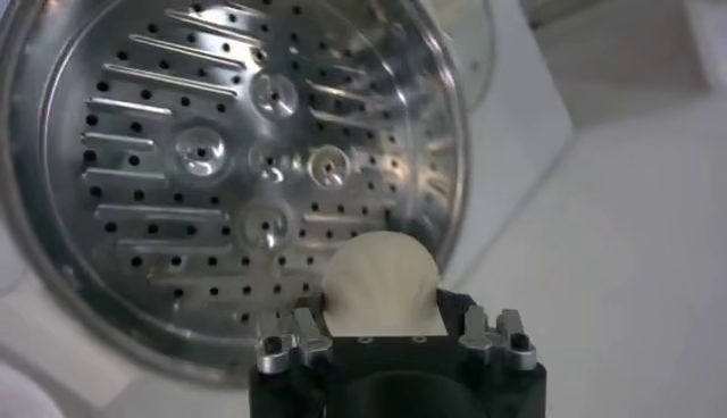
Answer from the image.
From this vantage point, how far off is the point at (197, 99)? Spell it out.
Twenty-seven centimetres.
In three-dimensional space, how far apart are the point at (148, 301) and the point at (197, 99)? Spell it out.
Fifteen centimetres.
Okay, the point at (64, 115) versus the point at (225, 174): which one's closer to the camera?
The point at (64, 115).
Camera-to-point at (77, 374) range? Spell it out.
Thirty-six centimetres.
